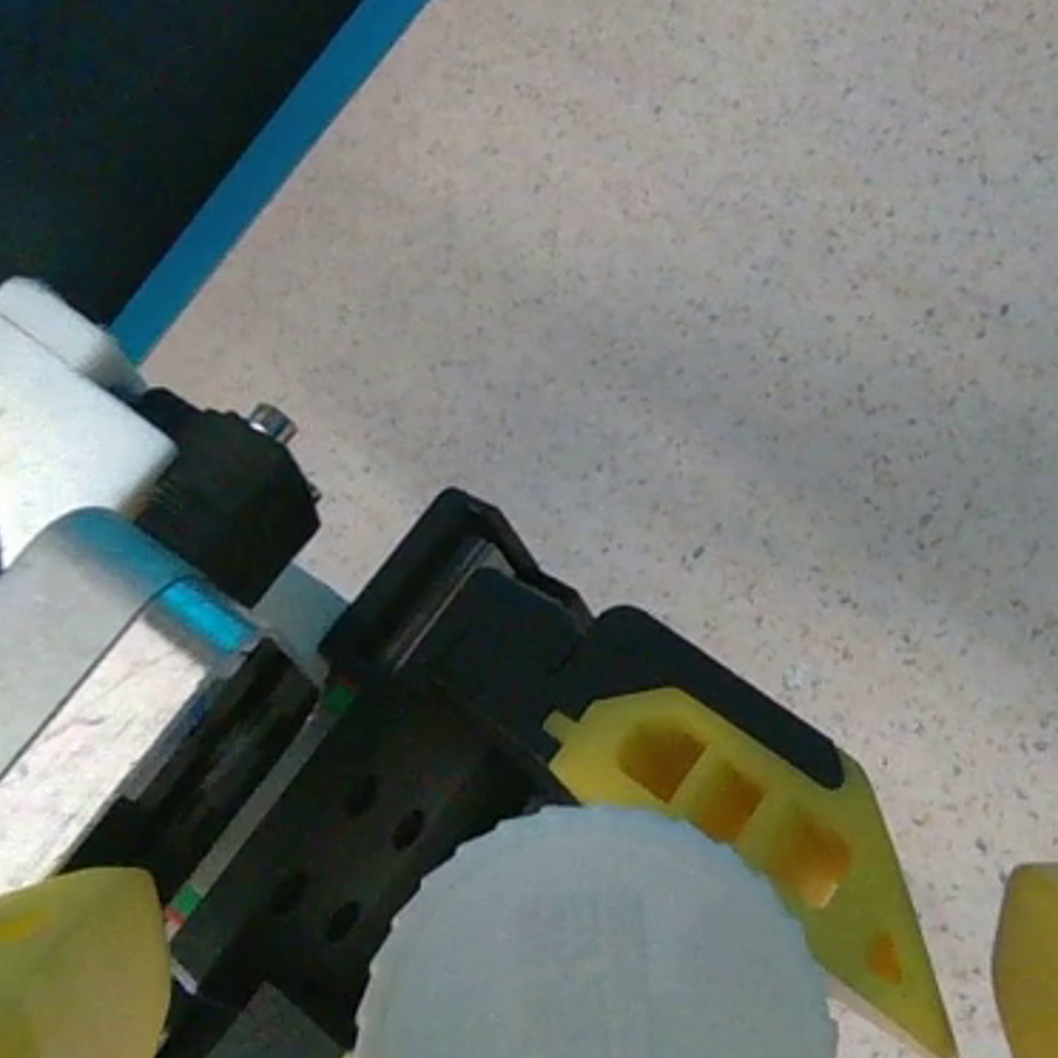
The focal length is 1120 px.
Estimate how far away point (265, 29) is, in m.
0.70
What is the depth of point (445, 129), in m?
0.61
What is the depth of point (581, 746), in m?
0.15
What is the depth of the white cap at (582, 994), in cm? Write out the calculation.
Real span ≈ 3.8 cm
Opposite edges: (368, 994), (823, 994)
Apparent span = 823 − 368 = 455 px
Distance from the camera = focal length × real span ÷ apparent span = 1120 × 3.8 ÷ 455 = 9.4 cm
